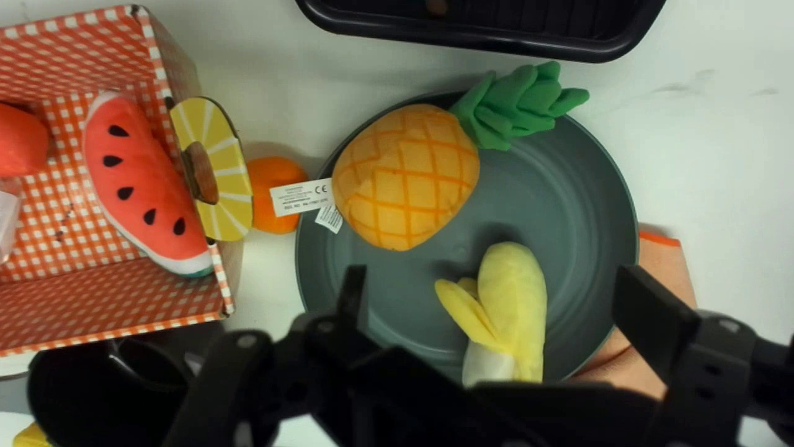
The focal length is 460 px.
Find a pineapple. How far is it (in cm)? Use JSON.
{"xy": [406, 169], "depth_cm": 26.3}
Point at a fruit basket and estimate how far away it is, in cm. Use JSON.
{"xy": [87, 292], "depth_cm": 32.7}
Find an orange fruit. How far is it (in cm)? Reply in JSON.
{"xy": [274, 171], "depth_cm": 31.6}
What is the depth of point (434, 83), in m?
0.336
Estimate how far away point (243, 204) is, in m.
0.243
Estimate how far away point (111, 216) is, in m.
0.299
